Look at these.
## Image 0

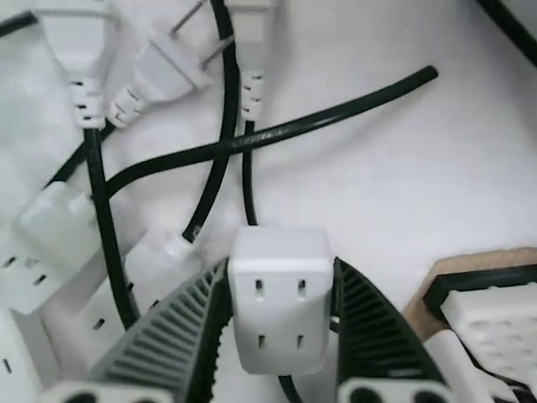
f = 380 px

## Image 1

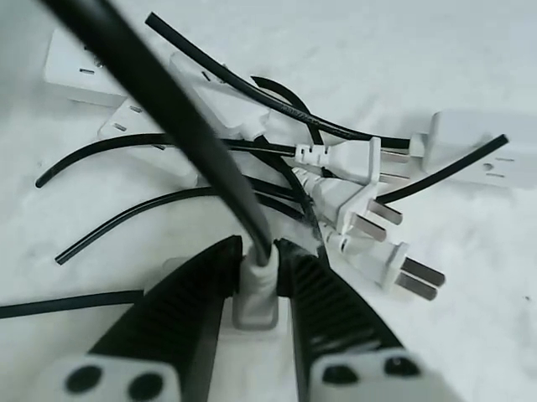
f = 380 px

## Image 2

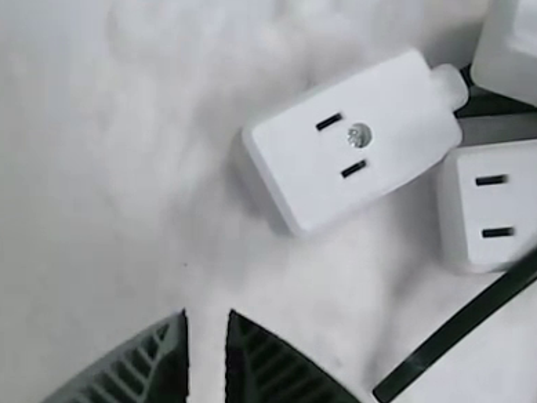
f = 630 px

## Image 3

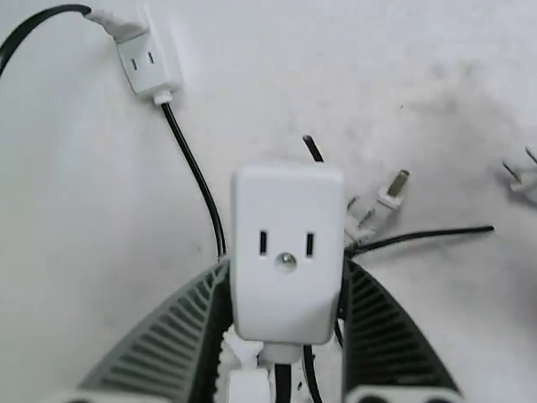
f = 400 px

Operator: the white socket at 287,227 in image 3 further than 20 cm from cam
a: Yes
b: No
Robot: b
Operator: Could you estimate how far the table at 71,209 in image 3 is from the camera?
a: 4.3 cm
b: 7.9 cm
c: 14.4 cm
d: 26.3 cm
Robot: d
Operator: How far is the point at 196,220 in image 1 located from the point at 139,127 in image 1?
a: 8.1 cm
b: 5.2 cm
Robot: b
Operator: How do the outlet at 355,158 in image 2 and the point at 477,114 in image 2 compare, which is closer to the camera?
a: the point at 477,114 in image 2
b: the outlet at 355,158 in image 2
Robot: b
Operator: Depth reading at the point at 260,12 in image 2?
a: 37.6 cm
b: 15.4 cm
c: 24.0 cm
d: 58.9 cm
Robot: b
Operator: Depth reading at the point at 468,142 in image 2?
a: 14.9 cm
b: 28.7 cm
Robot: a
